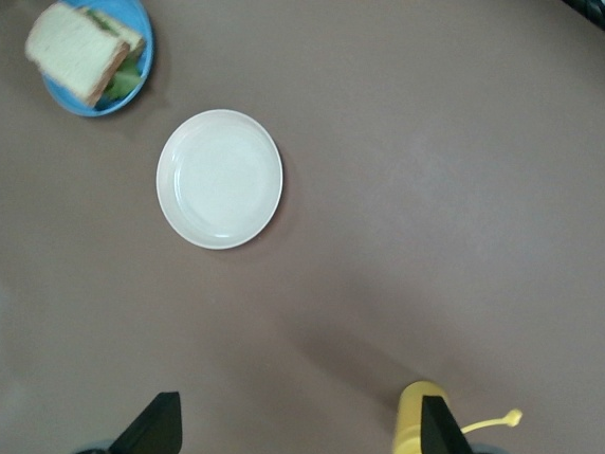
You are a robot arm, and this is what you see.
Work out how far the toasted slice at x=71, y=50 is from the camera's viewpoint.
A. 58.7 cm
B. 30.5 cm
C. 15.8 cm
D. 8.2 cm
A. 58.7 cm
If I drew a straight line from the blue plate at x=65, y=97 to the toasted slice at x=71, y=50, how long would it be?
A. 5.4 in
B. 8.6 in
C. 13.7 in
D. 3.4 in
D. 3.4 in
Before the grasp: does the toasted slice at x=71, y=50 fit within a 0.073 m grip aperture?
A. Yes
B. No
B. No
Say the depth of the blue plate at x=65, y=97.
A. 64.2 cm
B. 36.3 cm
A. 64.2 cm
